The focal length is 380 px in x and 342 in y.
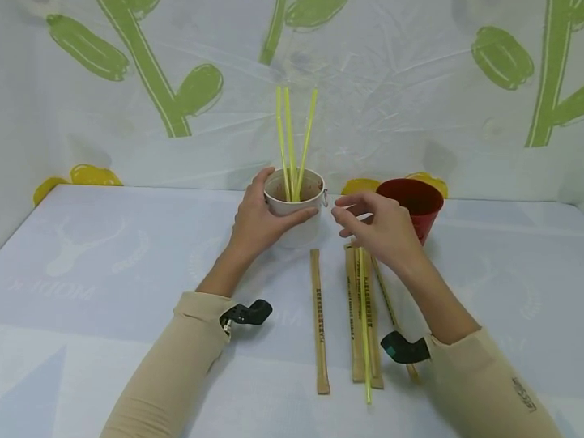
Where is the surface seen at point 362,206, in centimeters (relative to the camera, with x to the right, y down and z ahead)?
(9.3, -1.9, 49.8)

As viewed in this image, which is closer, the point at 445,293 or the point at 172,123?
the point at 445,293

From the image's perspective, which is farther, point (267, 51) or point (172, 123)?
point (172, 123)

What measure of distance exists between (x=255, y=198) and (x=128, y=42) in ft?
1.03

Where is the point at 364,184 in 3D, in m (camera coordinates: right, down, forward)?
(0.135, -0.072, 0.706)

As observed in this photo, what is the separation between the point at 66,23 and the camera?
0.55m

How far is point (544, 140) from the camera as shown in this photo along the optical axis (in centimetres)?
63.0

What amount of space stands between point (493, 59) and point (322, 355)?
53.0 cm

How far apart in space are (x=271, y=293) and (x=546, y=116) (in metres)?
0.54

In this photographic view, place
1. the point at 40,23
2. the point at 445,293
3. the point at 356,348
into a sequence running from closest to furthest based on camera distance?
the point at 445,293 → the point at 356,348 → the point at 40,23

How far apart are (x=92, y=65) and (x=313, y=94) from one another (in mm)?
338

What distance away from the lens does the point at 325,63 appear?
565mm

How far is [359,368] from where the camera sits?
468mm

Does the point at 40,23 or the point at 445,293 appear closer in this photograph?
the point at 445,293

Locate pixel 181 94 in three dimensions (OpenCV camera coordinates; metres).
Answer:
(-0.176, -0.220, 0.608)

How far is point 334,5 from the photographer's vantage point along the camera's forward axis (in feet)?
1.69

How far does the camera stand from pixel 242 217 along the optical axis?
54.5 cm

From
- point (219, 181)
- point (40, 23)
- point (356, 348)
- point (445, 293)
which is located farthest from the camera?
point (219, 181)

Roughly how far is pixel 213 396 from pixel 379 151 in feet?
1.61

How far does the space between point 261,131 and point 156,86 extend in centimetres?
18.0

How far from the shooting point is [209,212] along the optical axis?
2.244 feet

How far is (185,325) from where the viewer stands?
43.0 cm

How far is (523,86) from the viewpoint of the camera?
1.886ft
